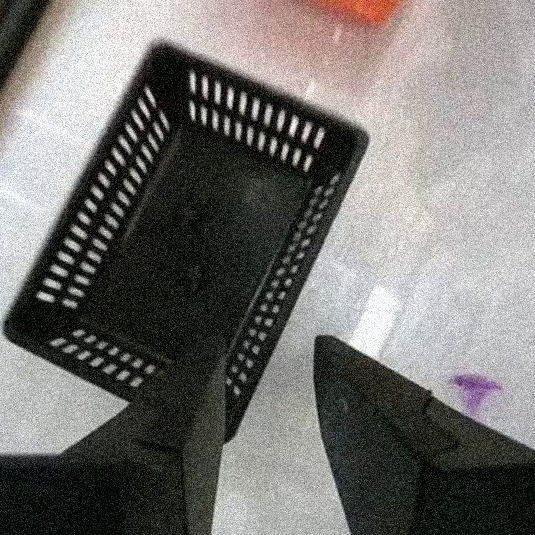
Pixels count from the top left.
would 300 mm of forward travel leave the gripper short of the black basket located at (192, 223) no
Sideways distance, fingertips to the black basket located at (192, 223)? left: 30 mm
